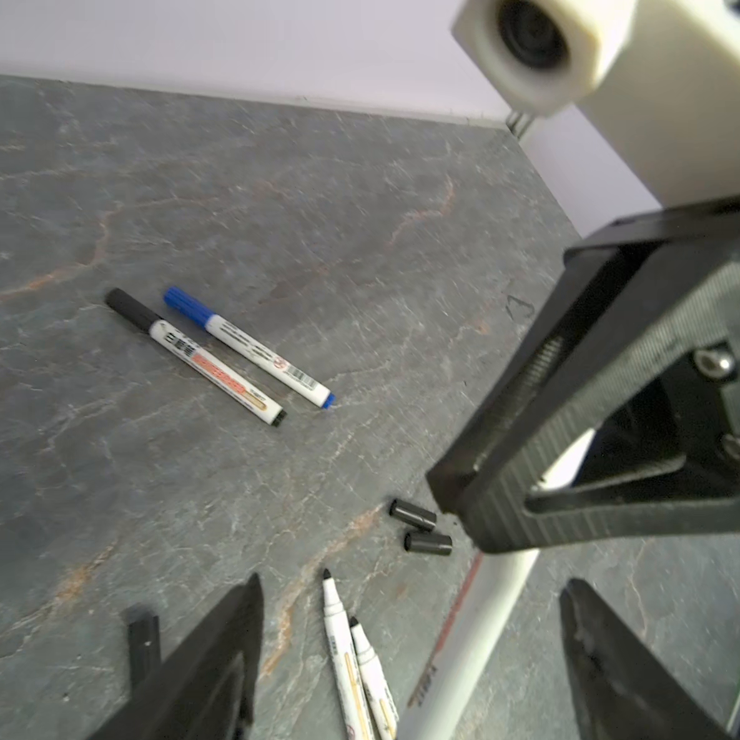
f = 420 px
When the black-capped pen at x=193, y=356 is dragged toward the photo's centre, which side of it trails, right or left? Left
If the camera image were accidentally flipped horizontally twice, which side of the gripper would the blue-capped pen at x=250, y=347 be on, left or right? Left
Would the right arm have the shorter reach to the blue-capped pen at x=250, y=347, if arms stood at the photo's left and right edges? No
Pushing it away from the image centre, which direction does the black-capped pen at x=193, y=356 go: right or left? Left
